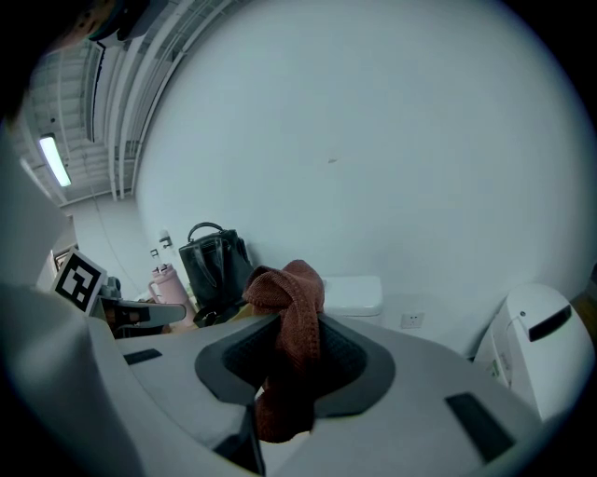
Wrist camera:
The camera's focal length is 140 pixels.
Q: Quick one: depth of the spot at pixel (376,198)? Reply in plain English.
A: The spot at pixel (376,198) sits about 36.5 centimeters away.
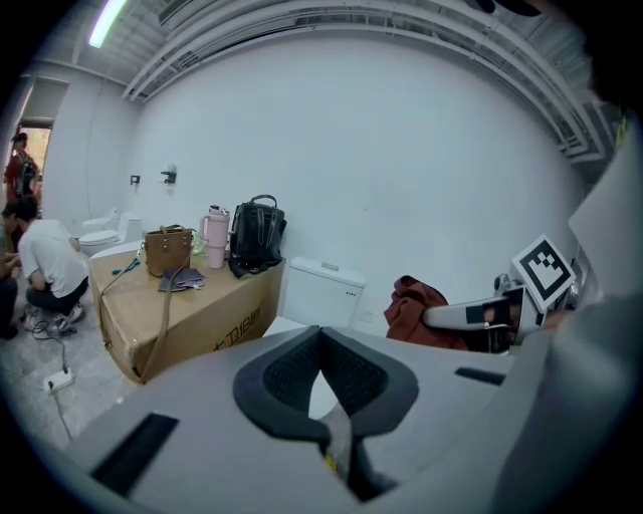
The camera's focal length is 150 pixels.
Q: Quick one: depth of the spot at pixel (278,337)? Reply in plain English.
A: The spot at pixel (278,337) sits about 9.0 centimeters away.
